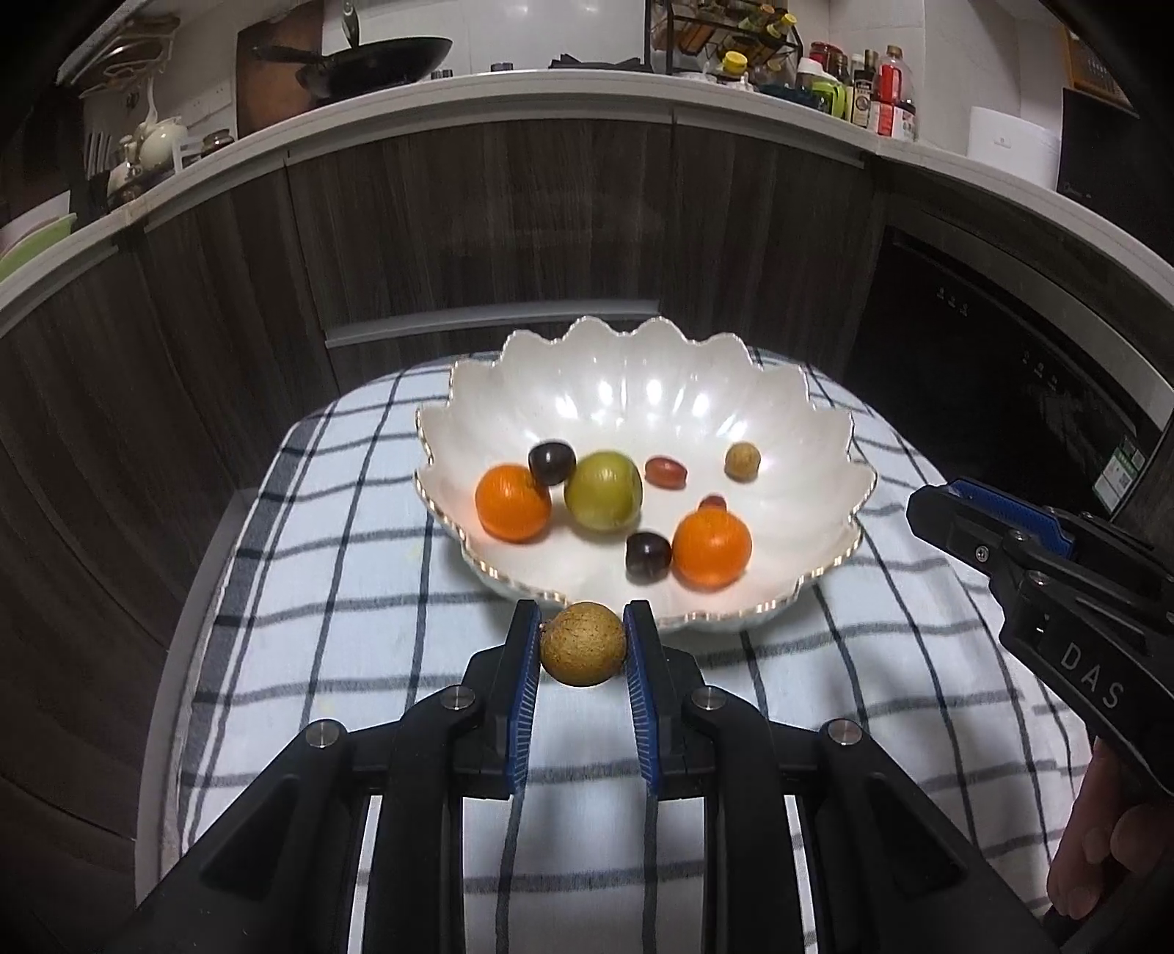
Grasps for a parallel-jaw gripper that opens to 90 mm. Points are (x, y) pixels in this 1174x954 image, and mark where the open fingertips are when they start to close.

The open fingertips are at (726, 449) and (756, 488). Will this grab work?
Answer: Yes

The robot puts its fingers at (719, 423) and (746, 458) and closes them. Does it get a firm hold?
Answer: No

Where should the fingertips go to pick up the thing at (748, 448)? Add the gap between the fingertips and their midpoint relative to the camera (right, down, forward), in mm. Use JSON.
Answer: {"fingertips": [[710, 456], [770, 479]], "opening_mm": 48, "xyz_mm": [115, -23, 312]}

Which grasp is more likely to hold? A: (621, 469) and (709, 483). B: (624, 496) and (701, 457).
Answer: A

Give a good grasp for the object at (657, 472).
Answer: [[613, 473], [715, 477]]

